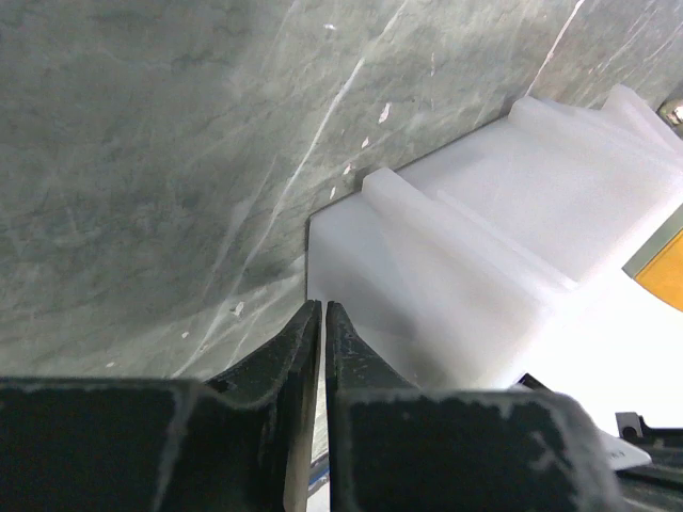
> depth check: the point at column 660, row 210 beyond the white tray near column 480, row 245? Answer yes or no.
yes
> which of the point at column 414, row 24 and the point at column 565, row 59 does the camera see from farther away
point at column 565, row 59
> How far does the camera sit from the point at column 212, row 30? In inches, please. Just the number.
3.2
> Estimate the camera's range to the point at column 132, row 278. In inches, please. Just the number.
4.2
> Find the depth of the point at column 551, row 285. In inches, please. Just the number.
4.3
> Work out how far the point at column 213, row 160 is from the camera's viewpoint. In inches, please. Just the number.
3.9
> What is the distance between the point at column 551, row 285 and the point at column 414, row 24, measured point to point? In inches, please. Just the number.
3.2
